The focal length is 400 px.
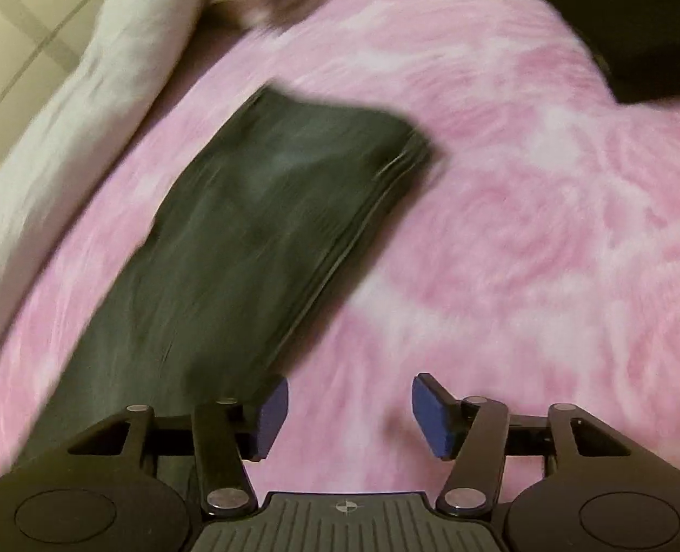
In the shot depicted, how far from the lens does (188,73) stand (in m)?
0.58

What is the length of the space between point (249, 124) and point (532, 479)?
373mm

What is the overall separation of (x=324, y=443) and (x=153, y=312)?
8.12 inches

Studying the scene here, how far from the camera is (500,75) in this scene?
311 mm

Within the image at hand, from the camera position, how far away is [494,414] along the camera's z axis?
0.09m

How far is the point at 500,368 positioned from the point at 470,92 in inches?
9.30

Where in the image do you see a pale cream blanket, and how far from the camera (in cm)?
[50, 139], 53.4 cm

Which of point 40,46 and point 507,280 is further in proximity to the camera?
point 40,46

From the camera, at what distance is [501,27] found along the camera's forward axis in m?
0.33

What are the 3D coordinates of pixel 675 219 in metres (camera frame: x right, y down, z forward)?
(0.219, -0.039, 0.197)

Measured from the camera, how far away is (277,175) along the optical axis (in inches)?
12.95

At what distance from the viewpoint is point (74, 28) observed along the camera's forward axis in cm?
116.9

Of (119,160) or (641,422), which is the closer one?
(641,422)

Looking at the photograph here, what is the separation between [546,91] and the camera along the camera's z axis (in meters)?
0.28

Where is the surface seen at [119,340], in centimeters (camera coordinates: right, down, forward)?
(-22.2, 6.3, 36.5)

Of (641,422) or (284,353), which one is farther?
(284,353)

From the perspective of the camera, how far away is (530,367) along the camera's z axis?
0.702 feet

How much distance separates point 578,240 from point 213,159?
0.33 meters
